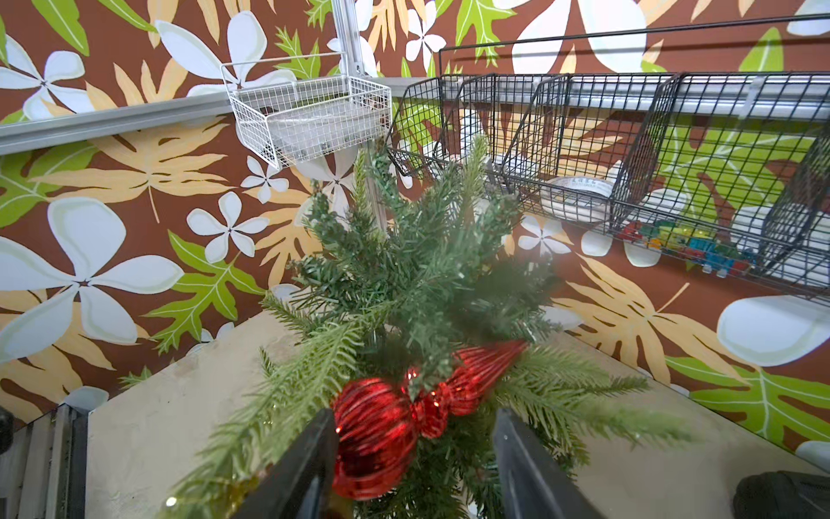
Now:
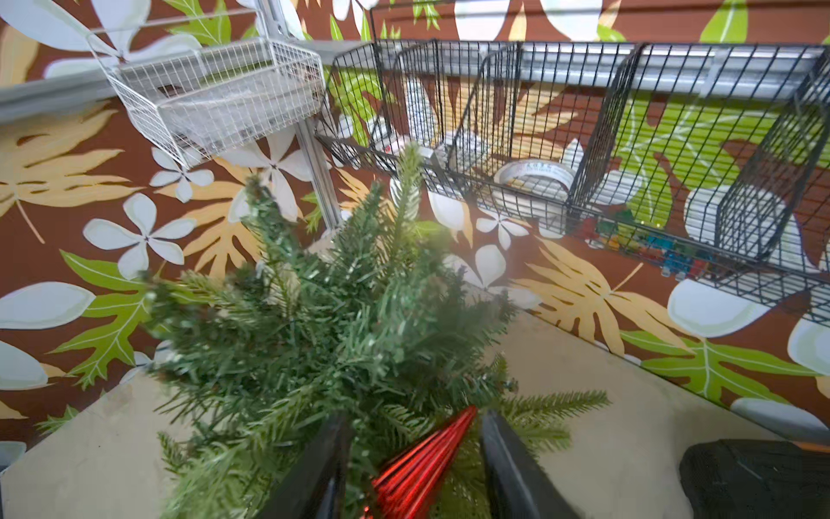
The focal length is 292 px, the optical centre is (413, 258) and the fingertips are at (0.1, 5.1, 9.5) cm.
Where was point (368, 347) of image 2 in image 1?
[449, 260]
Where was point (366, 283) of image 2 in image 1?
[442, 231]
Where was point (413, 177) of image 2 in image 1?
[477, 172]
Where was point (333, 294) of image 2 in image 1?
[419, 231]
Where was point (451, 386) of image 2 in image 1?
[503, 329]
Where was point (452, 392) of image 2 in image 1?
[503, 333]
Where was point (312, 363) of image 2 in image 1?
[396, 286]
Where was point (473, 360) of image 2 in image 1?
[523, 310]
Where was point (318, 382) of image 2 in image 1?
[402, 298]
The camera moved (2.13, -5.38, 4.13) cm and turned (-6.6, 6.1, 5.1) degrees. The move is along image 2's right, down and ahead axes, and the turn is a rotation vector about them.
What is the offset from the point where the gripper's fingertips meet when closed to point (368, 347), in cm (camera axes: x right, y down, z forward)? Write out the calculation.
Same point in image 1: (449, 260)
Lens distortion: small
With the camera's turn undone = (449, 260) rotated by (6.6, -6.1, -5.1) degrees = (416, 225)
Disparity in y = 225 - 347 = -122 px
Pixels from centre = 225 - 258 = -33 px
Depth = (focal length * move down - pixels from centre * move ahead) / disparity = (292 * (-5.38) - (-33) * 4.13) / (-122) = (-1570.96 - (-136.29)) / (-122) = -1434.67 / (-122) = 11.8 cm
Right of the camera: about -1.8 cm
Down from the camera: about 3.3 cm
Offset = (right, down, depth) - fingertips = (-1.8, 3.3, 11.8) - (0.1, 5.1, 9.5) = (-1.9, -1.8, 2.3) cm
Between the fingers? no
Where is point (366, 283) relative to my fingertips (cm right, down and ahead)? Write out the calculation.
Same point in image 1: (442, 231)
Lens distortion: small
With the camera's turn undone = (442, 231) rotated by (6.6, -6.1, -5.1) degrees = (407, 196)
Disparity in y = 196 - 283 = -87 px
Pixels from centre = 196 - 258 = -62 px
Depth = (focal length * move down - pixels from centre * move ahead) / disparity = (292 * (-5.38) - (-62) * 4.13) / (-87) = (-1570.96 - (-256.06)) / (-87) = -1314.9 / (-87) = 15.1 cm
Right of the camera = (x - centre x) * depth / focal length = (366 - 413) * 15.1 / 292 = -2.4 cm
Down from the camera = (y - centre y) * depth / focal length = (283 - 258) * 15.1 / 292 = 1.3 cm
Offset = (right, down, depth) - fingertips = (-2.4, 1.3, 15.1) - (0.1, 5.1, 9.5) = (-2.5, -3.8, 5.6) cm
Between the fingers? no
